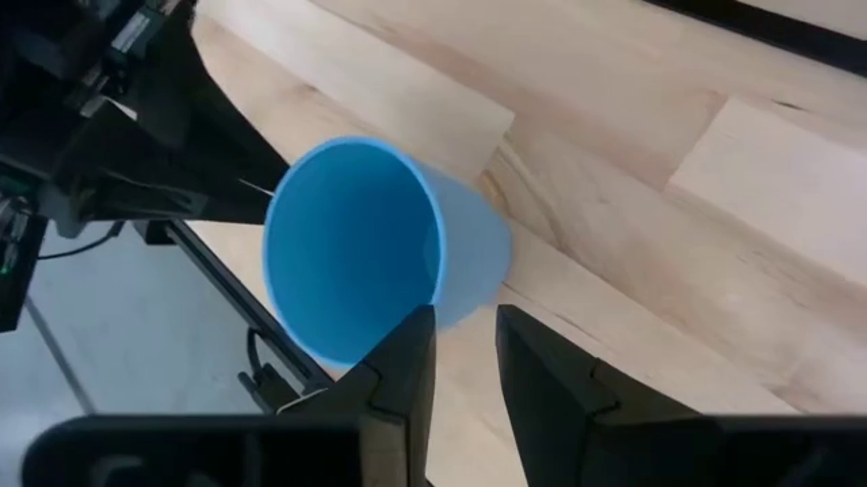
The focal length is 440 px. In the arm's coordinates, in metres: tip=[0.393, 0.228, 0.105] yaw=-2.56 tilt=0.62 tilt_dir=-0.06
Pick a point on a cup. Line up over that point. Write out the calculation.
Cup: at (366, 257)
Spot straight below the gripper: (571, 286)
Error right in the image ≈ -0.079 m
Error up in the image ≈ 0.013 m
Image right, in the arm's axes = (cos(yaw), sin(yaw)) = (cos(-2.56), sin(-2.56)) = (-0.836, -0.549)
Image up, in the arm's axes = (-sin(yaw), cos(yaw)) = (0.549, -0.836)
Move = error right * image right + error up * image up = -0.079 * (-0.836, -0.549) + 0.013 * (0.549, -0.836) = (0.073, 0.033) m
Goal = tip + move = (0.393, 0.228) + (0.073, 0.033) = (0.466, 0.261) m
Distance to move = sqrt(0.073^2 + 0.033^2) = 0.080 m
Lined up before the move (within 0.02 m)? 0.080 >= 0.02, so no
